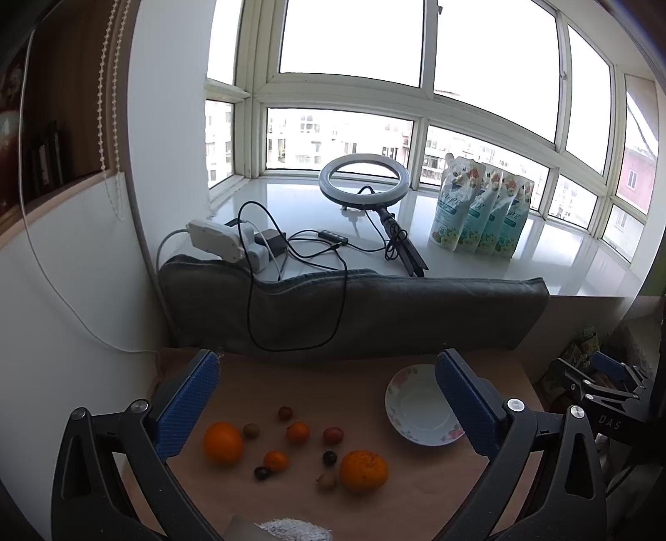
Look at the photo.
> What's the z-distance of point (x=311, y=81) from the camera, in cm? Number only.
75.4
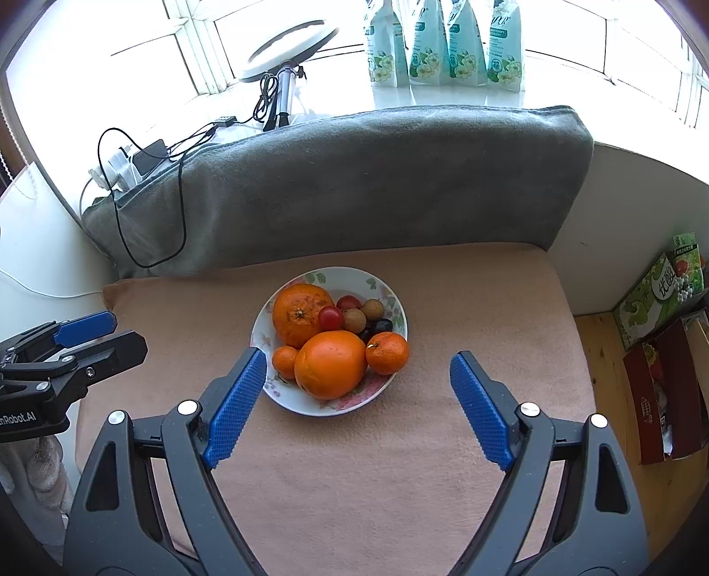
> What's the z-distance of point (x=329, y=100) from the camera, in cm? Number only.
30.8
